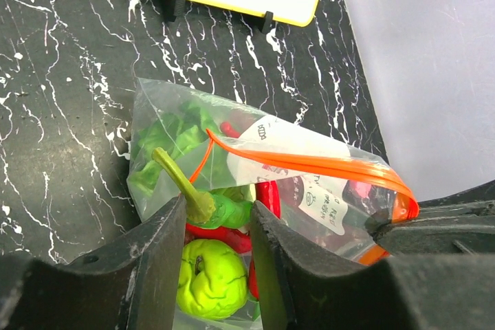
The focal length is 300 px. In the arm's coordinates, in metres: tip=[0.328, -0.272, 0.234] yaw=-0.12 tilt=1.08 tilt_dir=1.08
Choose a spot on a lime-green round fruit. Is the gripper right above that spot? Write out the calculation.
Lime-green round fruit: at (214, 300)
Going straight down, the gripper lands at: (109, 199)
Offset right in the picture: about 0.039 m
Offset up in the picture: about -0.072 m
Picture right, in the arm's axes = (cos(yaw), sin(yaw)) = (cos(-0.12), sin(-0.12)) = (0.993, -0.120)
Picture up, in the arm's axes = (-sin(yaw), cos(yaw)) = (0.120, 0.993)
Move = offset right * picture right + offset up * picture up = 0.039 * (0.993, -0.120) + (-0.072) * (0.120, 0.993) = (0.030, -0.076) m
Target = tip + move = (0.328, -0.272) + (0.030, -0.076) = (0.358, -0.348) m
Length of the move = sqrt(0.030^2 + (-0.076)^2) = 0.082 m
Lined up (within 0.02 m)? 0.082 >= 0.02, so no
